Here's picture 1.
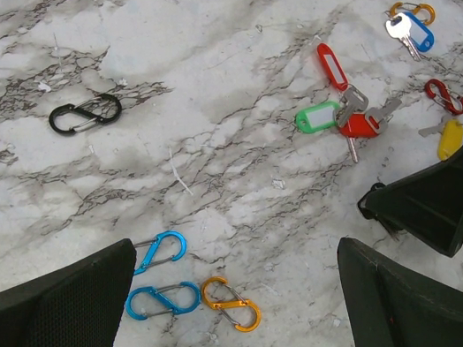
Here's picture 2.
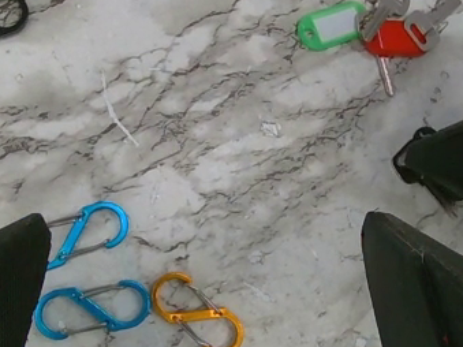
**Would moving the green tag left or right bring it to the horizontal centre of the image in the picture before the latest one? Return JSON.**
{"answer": "left"}

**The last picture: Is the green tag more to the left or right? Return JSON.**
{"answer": "right"}

